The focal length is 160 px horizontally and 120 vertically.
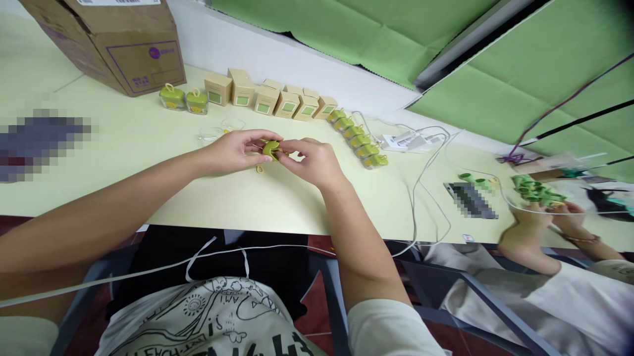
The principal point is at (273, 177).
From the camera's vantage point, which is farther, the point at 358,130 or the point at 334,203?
the point at 358,130

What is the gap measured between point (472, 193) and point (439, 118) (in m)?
0.390

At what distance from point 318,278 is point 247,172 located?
425mm

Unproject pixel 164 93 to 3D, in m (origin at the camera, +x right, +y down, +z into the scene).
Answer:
(-0.231, -0.238, 0.333)

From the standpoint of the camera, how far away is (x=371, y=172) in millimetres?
443

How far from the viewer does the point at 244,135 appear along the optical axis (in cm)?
24.4

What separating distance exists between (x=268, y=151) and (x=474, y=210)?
0.816 metres

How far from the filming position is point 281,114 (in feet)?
1.482

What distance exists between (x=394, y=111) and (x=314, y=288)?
832 millimetres

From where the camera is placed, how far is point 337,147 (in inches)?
18.26

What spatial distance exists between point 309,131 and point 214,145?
1.063 ft

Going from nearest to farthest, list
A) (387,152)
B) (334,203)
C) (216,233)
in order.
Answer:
(334,203)
(216,233)
(387,152)

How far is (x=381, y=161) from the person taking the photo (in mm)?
426

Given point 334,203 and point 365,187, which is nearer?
point 334,203

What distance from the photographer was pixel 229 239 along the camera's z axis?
20.81 inches

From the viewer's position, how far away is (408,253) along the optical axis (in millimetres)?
707

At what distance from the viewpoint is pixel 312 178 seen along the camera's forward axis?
0.257 m

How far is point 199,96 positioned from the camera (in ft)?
1.150

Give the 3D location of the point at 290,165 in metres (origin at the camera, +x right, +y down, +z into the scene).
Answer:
(0.030, -0.030, 0.269)

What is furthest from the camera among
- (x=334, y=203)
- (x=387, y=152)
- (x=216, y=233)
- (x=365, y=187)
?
(x=387, y=152)

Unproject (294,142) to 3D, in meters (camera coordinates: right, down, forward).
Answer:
(0.034, -0.076, 0.251)

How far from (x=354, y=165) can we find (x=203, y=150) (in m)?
0.394
